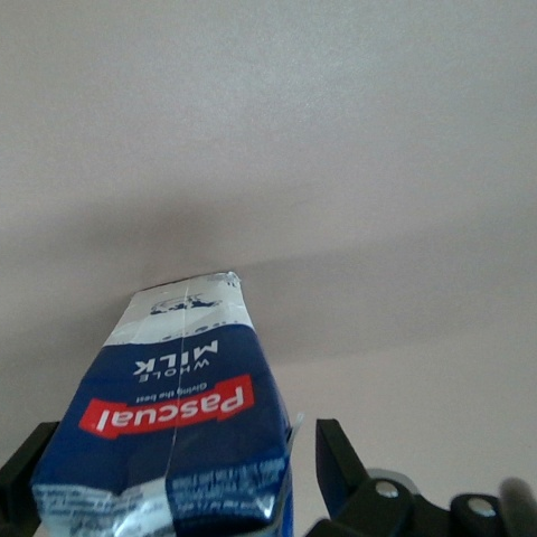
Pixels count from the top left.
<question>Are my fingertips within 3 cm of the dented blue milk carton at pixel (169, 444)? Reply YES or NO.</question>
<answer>NO</answer>
